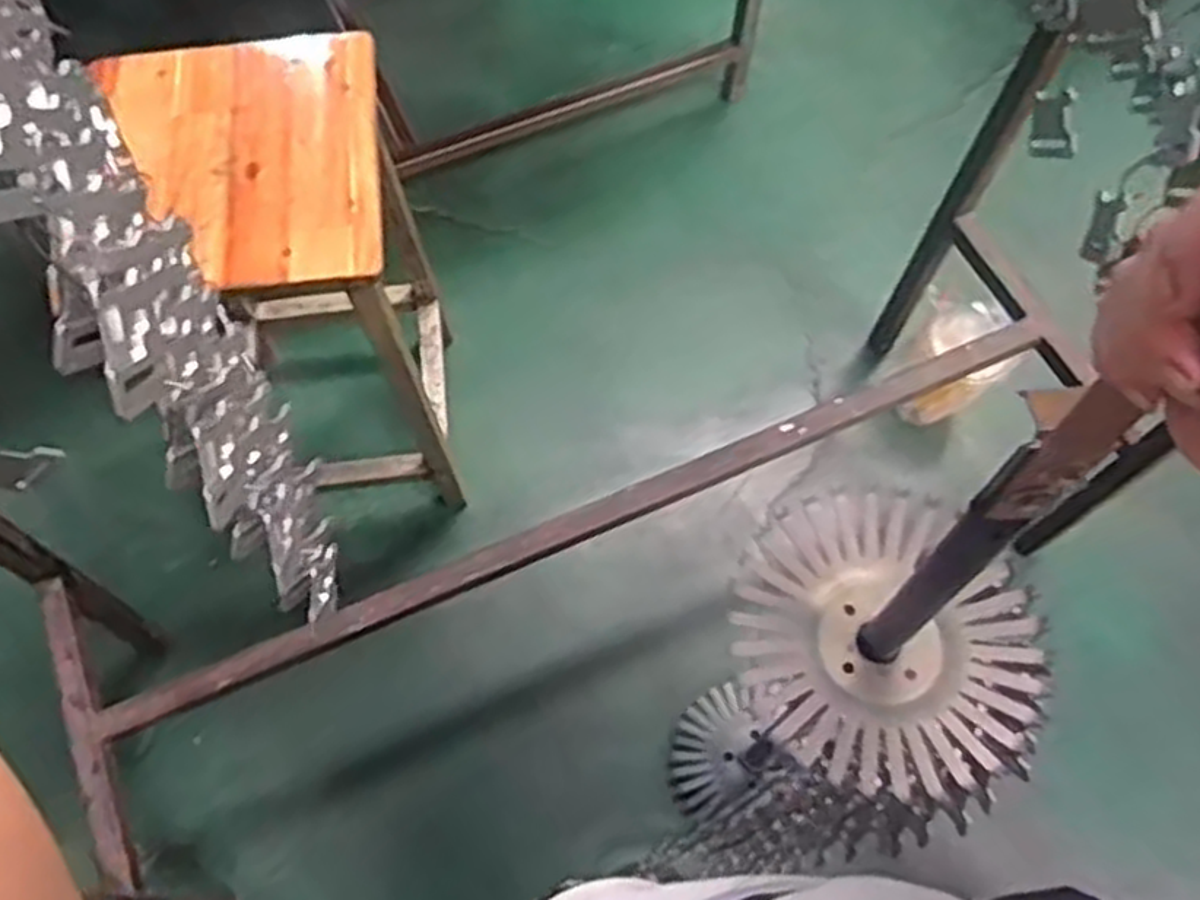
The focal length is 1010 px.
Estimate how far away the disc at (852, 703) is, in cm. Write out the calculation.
Edges: (732, 651), (1045, 651)
True span ≈ 20.8 cm
Span in the image = 1045 - 732 = 313 px
Distance = focal length * true span / span in the image = 1010 * 20.8 / 313 = 67.1 cm
